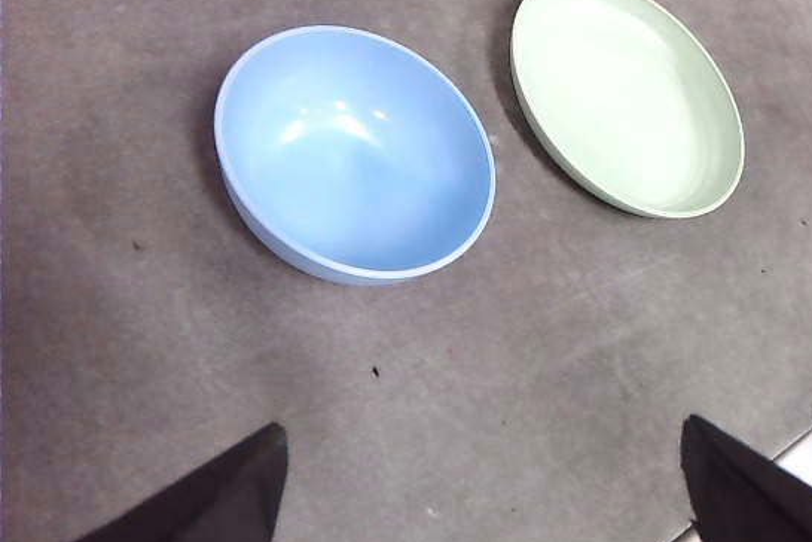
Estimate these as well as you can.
[INFO] estimated depth of the bowl: 15 inches
[INFO] the bowl breadth: 6 inches
